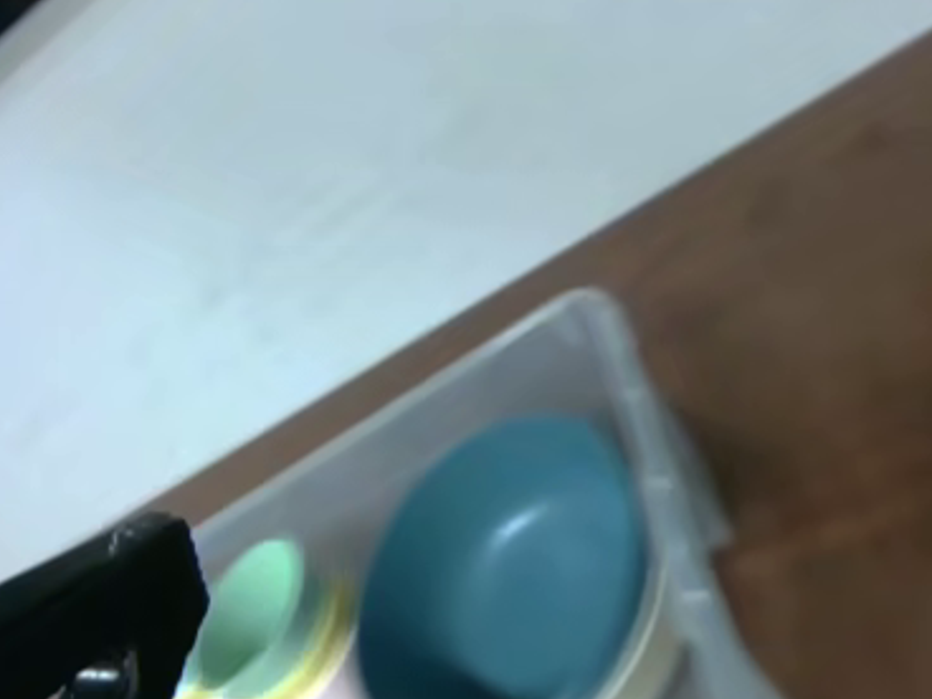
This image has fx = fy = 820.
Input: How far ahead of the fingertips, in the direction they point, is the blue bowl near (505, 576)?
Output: 27.8 cm
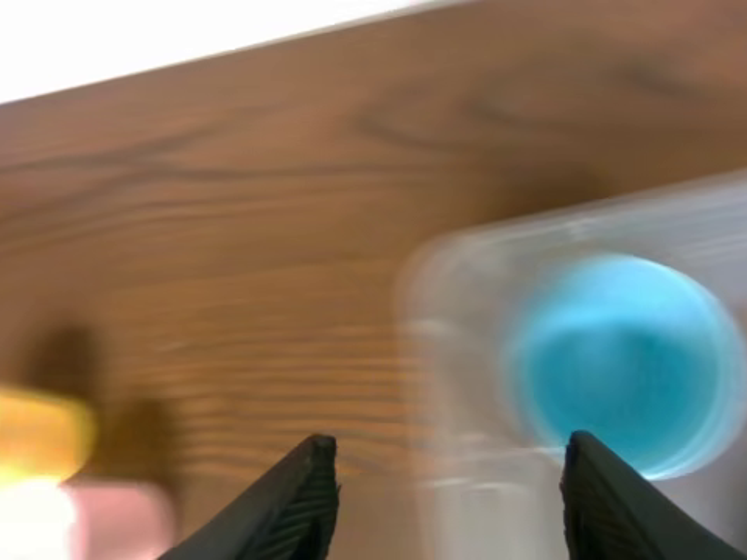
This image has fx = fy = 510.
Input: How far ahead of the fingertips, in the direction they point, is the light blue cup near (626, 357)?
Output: 8.7 cm
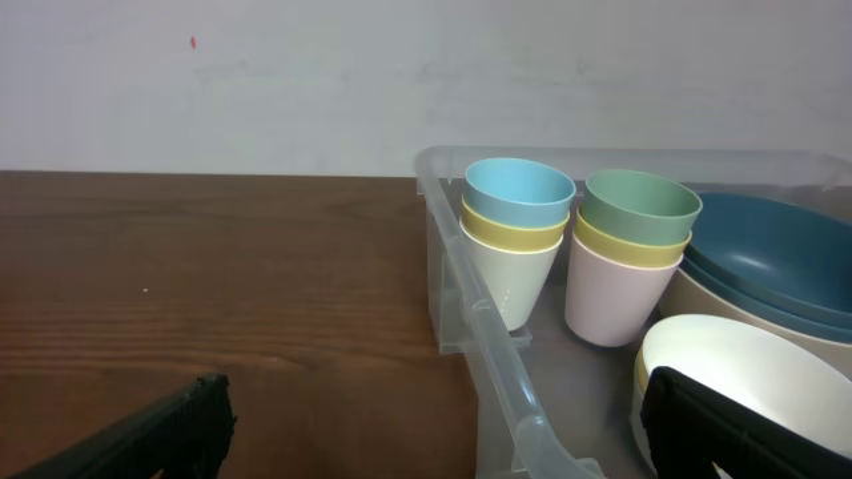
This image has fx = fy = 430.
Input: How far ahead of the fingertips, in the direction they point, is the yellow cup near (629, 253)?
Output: 17.5 cm
